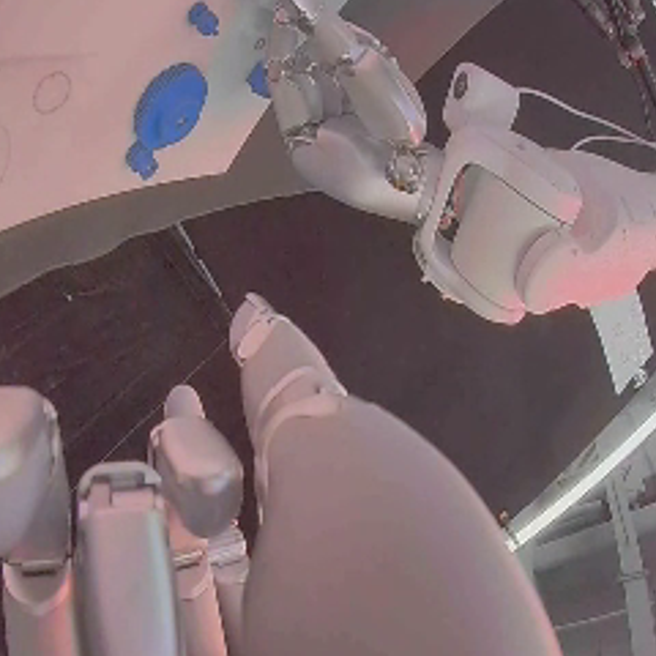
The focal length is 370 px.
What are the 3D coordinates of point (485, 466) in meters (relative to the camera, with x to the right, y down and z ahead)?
(0.505, 0.326, 1.074)

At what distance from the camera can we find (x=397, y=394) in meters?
1.06

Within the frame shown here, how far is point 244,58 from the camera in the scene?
295 mm

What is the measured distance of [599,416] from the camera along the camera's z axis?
1051 mm

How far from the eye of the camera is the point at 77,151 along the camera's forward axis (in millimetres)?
219

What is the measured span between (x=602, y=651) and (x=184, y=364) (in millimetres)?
2994

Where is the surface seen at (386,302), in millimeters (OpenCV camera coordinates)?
(164, -61, 1039)

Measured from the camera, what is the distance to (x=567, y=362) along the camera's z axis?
1.05 metres

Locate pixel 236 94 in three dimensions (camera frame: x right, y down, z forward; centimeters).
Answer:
(-8.1, -18.2, 33.0)

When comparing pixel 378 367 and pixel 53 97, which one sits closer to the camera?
pixel 53 97

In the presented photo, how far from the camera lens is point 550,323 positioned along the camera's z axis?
1.04 metres

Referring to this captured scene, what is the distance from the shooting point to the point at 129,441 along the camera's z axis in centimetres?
70.6

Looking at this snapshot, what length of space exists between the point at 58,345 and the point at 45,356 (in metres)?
0.04

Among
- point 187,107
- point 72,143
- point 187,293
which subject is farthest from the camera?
point 187,293

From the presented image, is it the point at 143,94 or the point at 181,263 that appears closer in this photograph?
the point at 143,94

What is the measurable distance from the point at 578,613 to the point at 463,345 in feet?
7.21

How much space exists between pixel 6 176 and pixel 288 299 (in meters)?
0.85

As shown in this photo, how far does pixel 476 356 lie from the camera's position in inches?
41.52

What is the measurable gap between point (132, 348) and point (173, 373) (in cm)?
10.8

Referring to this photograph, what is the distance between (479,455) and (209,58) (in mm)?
1096

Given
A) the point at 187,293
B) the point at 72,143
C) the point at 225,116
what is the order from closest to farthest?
1. the point at 72,143
2. the point at 225,116
3. the point at 187,293

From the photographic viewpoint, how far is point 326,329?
1.04 m

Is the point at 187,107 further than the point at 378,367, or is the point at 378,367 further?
the point at 378,367
